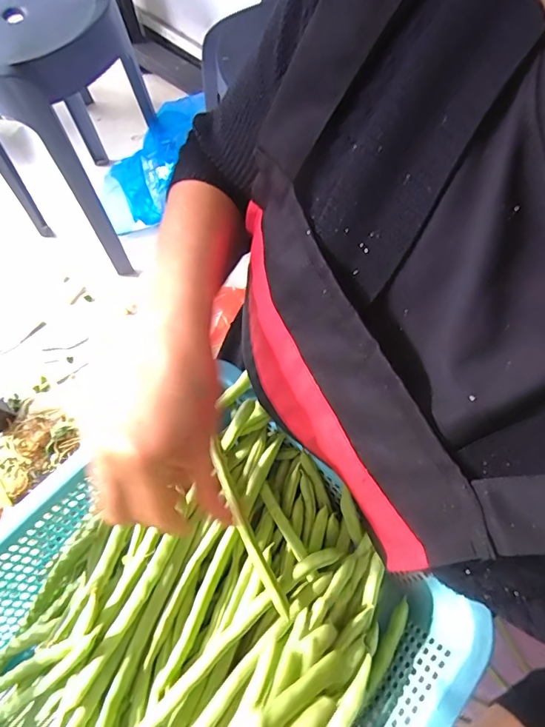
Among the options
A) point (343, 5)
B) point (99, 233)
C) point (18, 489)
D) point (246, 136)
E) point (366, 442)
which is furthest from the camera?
point (99, 233)

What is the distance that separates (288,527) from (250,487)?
1.70 inches

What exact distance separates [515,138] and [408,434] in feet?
0.440

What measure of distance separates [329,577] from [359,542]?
3.8 centimetres

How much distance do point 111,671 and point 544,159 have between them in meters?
0.396

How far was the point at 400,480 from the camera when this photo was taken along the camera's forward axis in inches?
9.14

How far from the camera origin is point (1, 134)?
111.9 cm

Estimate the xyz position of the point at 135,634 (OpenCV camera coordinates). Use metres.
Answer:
(-0.099, 0.196, 0.316)

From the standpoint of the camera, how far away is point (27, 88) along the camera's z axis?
0.634 meters

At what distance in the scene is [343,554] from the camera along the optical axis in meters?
0.318

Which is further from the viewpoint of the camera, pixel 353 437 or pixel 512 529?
pixel 353 437

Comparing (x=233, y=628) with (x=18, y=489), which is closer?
(x=233, y=628)

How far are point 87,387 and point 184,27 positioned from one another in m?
1.024

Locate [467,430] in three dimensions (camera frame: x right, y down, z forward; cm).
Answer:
(9.1, 3.1, 20.4)

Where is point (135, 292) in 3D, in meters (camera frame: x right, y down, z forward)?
(-0.301, -0.157, 0.965)

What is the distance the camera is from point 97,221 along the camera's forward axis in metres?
0.892

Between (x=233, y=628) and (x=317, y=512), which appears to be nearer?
(x=233, y=628)

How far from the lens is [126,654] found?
1.030 ft

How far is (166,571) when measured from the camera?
32.4 centimetres

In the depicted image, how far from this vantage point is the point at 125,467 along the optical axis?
0.761ft

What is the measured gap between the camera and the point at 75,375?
35.96 inches

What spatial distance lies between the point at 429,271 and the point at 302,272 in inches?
2.78

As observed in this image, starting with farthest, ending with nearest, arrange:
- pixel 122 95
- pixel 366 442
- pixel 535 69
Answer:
pixel 122 95 > pixel 366 442 > pixel 535 69
